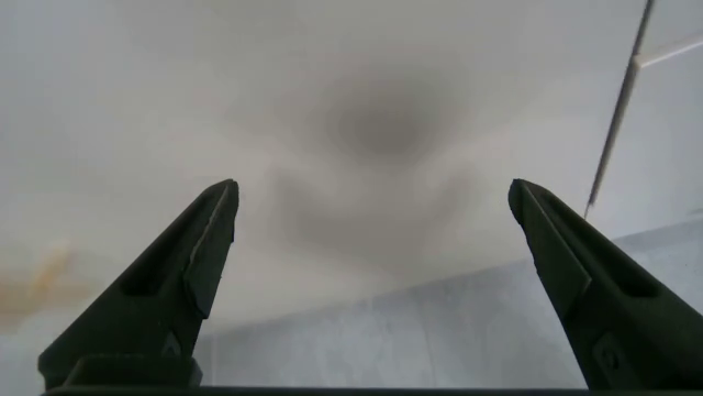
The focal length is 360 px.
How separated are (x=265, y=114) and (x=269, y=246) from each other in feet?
0.545

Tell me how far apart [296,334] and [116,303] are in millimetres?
828

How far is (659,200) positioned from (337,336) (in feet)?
2.069

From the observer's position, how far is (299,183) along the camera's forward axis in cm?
20.3

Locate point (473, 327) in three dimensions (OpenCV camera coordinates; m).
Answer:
(0.228, 0.236, 0.651)

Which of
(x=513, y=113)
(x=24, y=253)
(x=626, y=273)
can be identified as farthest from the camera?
(x=24, y=253)

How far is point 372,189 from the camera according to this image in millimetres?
224

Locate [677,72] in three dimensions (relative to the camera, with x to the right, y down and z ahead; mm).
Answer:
(147, -57, 159)

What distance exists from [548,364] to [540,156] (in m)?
0.511

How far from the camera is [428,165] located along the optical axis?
205mm

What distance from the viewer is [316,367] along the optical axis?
2.592ft

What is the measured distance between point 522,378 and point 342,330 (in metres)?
0.360

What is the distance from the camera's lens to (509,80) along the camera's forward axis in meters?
0.148

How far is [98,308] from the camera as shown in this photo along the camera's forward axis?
0.240 feet

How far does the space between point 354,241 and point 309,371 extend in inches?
23.85

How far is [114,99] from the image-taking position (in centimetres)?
12.9

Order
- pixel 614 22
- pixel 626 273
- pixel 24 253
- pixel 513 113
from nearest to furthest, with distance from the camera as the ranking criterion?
pixel 626 273, pixel 614 22, pixel 513 113, pixel 24 253

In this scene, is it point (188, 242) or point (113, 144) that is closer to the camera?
point (188, 242)

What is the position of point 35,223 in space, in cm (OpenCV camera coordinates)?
(-17.9, 1.5, 20.2)

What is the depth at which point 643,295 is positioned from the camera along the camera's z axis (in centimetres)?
7.7

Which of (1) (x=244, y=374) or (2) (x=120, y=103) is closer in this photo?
(2) (x=120, y=103)

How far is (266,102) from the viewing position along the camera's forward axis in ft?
0.462

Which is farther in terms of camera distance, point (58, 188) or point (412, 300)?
point (412, 300)
